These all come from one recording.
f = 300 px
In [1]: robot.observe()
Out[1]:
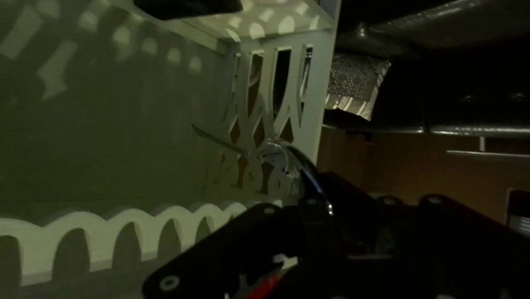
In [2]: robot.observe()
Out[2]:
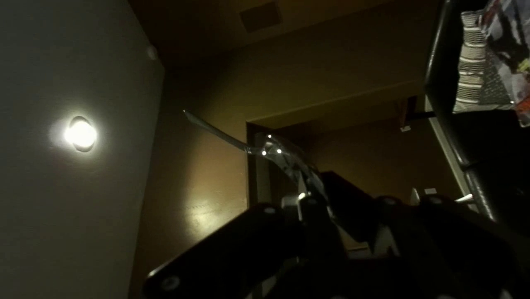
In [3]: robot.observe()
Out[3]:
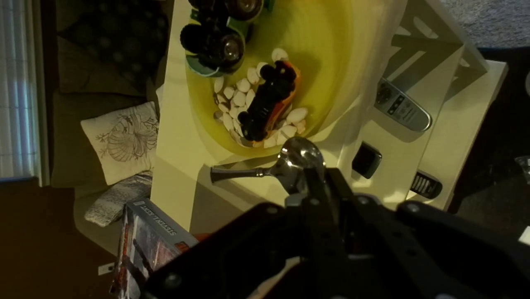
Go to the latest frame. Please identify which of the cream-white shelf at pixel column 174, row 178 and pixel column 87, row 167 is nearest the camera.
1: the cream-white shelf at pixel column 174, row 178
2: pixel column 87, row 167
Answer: 1
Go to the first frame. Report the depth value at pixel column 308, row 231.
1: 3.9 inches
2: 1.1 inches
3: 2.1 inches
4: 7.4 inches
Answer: 1
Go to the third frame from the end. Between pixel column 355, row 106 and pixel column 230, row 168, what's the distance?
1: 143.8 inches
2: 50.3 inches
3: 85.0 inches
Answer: 2
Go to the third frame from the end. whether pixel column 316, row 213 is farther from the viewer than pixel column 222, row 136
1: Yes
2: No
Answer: 2
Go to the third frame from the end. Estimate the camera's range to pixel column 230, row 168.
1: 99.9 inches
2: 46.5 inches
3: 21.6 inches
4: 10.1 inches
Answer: 3
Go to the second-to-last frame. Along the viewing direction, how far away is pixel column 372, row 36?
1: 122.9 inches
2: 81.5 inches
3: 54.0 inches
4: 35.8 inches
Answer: 2
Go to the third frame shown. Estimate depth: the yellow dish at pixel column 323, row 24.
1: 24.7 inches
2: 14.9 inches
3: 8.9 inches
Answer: 3
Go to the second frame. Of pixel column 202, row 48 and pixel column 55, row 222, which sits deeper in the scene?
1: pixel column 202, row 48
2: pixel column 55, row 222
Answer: 1
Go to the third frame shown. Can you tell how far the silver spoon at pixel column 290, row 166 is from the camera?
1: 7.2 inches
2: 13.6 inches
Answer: 1
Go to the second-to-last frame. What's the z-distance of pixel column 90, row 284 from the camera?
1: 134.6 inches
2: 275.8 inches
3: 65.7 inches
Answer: 3
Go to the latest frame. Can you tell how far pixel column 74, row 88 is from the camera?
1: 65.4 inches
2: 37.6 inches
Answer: 1
